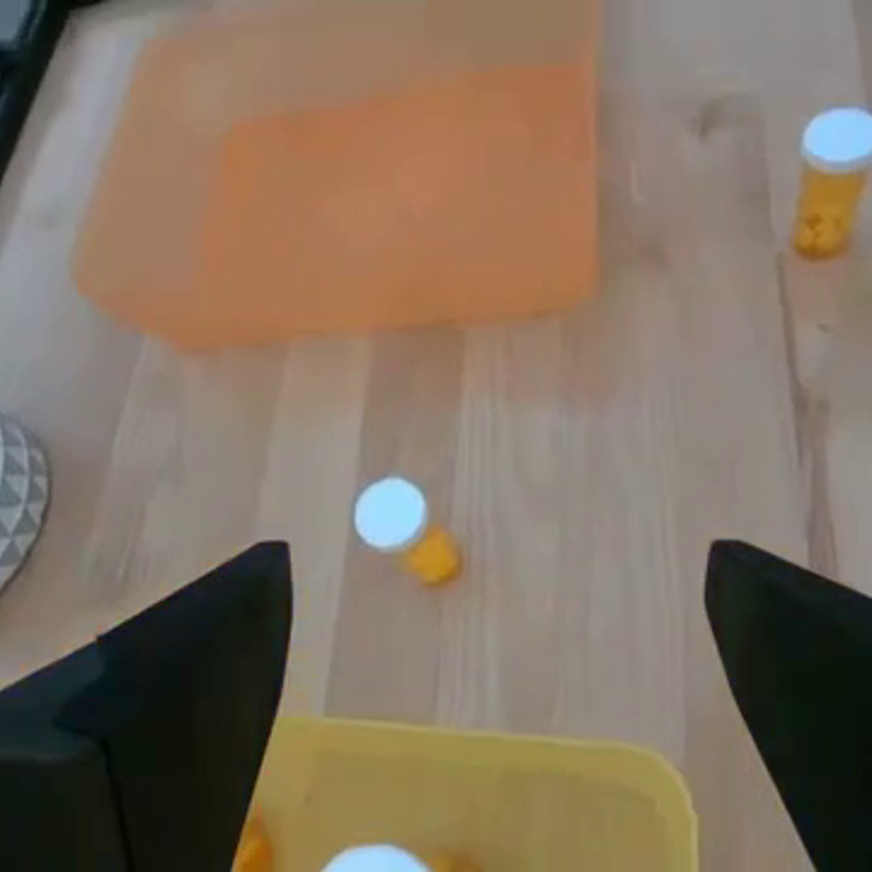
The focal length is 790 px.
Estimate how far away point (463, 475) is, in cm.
34.5
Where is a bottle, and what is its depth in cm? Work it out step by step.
Position in the image: (844, 134)
Opposite edges: (803, 180), (863, 186)
Size in the image = √((863 − 803)² + (186 − 180)²) = 60 px
Actual size ≈ 2.3 cm
Depth = focal length × actual size ÷ size in the image = 790 × 2.3 ÷ 60 = 30.3 cm
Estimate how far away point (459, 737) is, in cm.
26.0
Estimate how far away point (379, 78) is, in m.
0.46
